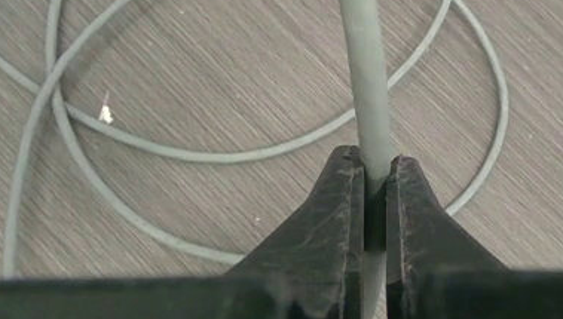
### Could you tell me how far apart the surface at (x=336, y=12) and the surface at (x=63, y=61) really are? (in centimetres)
Just about 17.6 centimetres.

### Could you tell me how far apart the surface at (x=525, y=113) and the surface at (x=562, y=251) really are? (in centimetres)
Just about 10.0 centimetres.

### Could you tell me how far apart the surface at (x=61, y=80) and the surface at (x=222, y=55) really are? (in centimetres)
Just about 9.5 centimetres.

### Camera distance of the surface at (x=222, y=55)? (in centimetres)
It's roughly 42.4 centimetres from the lens.

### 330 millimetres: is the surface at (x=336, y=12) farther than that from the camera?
Yes.

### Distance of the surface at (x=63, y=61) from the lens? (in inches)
Close to 15.8 inches.

